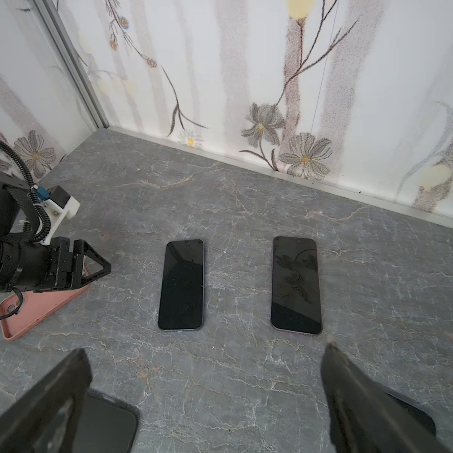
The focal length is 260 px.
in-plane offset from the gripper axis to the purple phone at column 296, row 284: right: 15 cm / down: 17 cm
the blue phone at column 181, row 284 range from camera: 42 cm
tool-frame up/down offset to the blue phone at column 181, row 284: down: 19 cm
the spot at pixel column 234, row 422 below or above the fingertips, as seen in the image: below
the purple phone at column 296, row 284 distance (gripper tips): 33 cm
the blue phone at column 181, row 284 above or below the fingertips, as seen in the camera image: above
